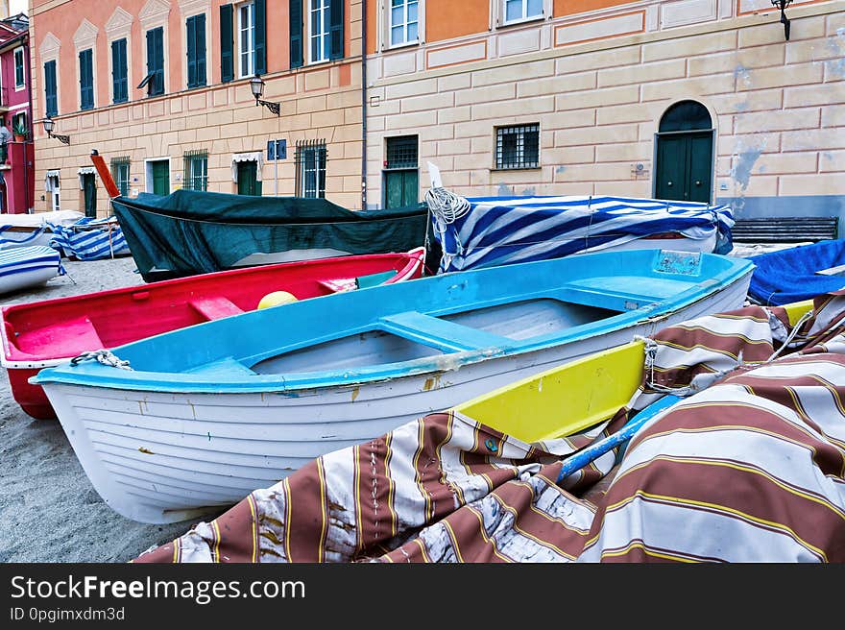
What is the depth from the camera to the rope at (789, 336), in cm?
296.8
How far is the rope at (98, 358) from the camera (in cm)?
257.6
